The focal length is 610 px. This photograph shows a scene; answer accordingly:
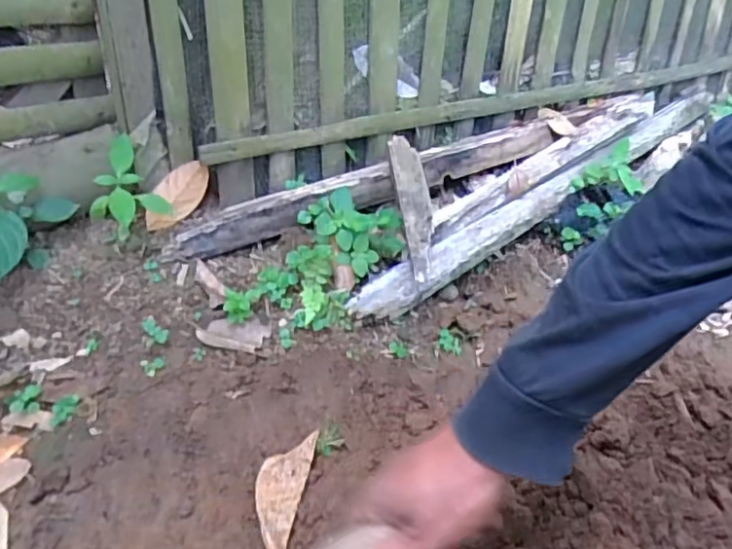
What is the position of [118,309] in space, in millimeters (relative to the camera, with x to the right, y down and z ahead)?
(-273, 35, 707)

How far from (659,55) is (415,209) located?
65.9 centimetres

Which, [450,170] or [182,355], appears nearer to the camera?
[182,355]

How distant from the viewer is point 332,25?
796 mm

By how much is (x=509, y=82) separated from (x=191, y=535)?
2.516ft

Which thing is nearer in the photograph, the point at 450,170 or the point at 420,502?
the point at 420,502

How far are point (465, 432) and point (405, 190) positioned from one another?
0.428 m

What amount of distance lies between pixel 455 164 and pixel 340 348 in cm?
33.8

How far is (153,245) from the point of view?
2.553 ft

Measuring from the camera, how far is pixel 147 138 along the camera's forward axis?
2.576 ft

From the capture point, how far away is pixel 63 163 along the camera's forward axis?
76.5 cm

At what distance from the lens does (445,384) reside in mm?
680

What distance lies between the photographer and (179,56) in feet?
2.440

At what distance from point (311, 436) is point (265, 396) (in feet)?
0.205

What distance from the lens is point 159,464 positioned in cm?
59.7

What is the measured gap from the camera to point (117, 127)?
0.783 meters

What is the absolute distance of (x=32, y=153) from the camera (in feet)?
2.499

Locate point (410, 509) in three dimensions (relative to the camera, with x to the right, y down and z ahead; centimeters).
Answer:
(3.0, 15.0, 41.2)

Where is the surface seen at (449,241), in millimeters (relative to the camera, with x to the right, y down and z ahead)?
(108, -43, 769)

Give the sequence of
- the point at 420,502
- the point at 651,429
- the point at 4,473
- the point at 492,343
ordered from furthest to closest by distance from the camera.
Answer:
1. the point at 492,343
2. the point at 651,429
3. the point at 4,473
4. the point at 420,502

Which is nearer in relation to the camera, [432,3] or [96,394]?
[96,394]

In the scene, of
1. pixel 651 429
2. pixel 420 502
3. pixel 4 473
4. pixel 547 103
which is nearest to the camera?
pixel 420 502

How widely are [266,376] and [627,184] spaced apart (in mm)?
613
